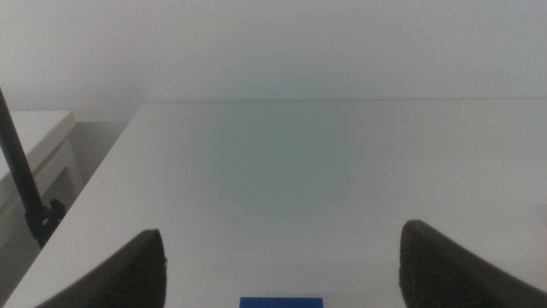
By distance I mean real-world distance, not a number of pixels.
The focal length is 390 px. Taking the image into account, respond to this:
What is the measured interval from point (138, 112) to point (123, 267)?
56.4cm

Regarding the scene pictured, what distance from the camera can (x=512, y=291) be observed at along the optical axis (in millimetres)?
76

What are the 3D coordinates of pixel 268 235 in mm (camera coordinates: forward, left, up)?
(364, 4, -77)

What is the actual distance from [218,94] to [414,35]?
1.037ft

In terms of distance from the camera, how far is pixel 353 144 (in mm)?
514

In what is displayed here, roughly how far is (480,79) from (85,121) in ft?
2.134

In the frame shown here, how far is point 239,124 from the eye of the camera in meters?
0.572

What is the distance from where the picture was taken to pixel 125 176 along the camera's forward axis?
0.456 m

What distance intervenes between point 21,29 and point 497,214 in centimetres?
67.7

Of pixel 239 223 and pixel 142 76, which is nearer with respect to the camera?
pixel 239 223

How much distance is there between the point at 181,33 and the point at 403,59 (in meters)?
0.343

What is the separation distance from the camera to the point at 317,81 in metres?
0.623

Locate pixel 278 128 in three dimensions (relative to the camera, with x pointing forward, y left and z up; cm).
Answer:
(55.9, -0.7, 3.7)

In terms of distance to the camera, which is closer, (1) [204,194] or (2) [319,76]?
(1) [204,194]

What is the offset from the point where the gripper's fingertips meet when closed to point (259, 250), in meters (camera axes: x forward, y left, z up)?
(0.228, 0.016, -0.055)

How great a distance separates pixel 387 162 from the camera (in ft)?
1.549

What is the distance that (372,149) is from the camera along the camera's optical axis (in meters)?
0.500

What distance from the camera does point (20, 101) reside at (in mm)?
642

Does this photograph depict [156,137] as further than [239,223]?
Yes

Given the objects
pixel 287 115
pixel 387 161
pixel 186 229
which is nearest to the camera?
pixel 186 229

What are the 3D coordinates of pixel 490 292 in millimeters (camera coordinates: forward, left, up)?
(76, -43, -27)

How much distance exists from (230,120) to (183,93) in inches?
4.25

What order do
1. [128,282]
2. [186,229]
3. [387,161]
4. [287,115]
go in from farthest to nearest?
[287,115]
[387,161]
[186,229]
[128,282]

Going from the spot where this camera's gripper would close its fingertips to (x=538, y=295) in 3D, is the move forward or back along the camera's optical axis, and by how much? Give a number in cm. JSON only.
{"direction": "back", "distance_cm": 4.5}

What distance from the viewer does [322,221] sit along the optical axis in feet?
1.247

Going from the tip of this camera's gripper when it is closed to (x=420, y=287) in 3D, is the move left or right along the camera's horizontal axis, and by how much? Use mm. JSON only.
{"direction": "right", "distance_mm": 36}

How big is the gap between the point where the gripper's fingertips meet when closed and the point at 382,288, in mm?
219
